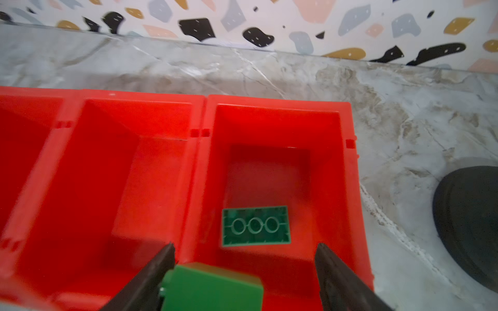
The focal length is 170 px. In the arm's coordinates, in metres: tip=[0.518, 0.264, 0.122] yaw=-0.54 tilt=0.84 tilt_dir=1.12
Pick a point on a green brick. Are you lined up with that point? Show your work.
Green brick: pixel (255, 226)
Spot straight below the gripper: (250, 241)
Error right in the picture: about 0.005 m
Error up in the picture: about 0.013 m
Picture right, in the arm's axes = (cos(yaw), sin(yaw)) = (cos(-0.54), sin(-0.54)) = (0.858, -0.514)
Picture up, in the arm's axes = (-sin(yaw), cos(yaw)) = (0.514, 0.858)
Move = error right * picture right + error up * picture up = 0.005 * (0.858, -0.514) + 0.013 * (0.514, 0.858) = (0.011, 0.009) m
Goal = tip + move = (0.518, 0.264) + (0.011, 0.009) = (0.529, 0.273) m
Distance to move = sqrt(0.011^2 + 0.009^2) = 0.014 m
Lined up (within 0.02 m)? 0.014 < 0.02, so yes
